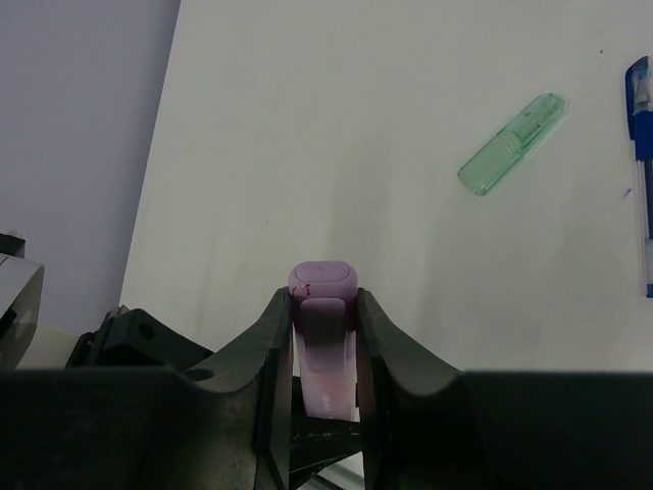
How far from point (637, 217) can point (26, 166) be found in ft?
2.220

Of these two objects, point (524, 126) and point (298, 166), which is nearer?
point (524, 126)

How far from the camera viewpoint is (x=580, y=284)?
25.3 cm

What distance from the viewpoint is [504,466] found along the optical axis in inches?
1.22

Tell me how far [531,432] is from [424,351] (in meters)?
0.060

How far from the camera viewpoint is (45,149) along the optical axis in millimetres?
553

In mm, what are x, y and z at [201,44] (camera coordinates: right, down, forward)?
(-191, -303, 587)

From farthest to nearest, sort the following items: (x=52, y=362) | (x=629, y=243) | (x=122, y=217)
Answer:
(x=122, y=217) > (x=629, y=243) > (x=52, y=362)

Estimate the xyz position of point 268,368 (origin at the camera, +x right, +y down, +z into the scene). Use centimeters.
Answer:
(-1.3, 2.4, 8.1)

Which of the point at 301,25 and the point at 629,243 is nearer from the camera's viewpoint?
the point at 629,243

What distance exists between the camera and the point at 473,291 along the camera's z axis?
0.293 metres

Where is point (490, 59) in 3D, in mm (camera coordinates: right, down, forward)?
(126, -149, 312)

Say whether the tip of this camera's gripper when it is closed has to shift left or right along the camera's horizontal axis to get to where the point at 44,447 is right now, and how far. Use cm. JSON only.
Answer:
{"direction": "left", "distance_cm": 2.0}

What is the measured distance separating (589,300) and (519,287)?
4.1 centimetres

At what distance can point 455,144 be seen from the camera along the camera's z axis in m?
0.319

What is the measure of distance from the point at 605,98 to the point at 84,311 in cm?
69.1

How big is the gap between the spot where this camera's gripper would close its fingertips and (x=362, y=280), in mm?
206

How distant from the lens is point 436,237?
1.041ft

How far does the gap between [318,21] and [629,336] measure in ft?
1.350

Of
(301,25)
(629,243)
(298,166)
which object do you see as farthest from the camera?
(301,25)

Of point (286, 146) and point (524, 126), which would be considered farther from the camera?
point (286, 146)

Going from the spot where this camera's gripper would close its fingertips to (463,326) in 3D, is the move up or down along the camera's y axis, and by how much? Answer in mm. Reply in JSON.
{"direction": "down", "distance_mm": 37}

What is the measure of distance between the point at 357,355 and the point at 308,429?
67 millimetres

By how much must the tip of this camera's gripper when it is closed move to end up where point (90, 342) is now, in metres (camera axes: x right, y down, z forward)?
(-0.101, 0.020, 0.020)

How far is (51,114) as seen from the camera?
55.5 cm

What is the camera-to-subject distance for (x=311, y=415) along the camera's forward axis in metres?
0.180

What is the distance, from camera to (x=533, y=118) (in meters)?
0.278
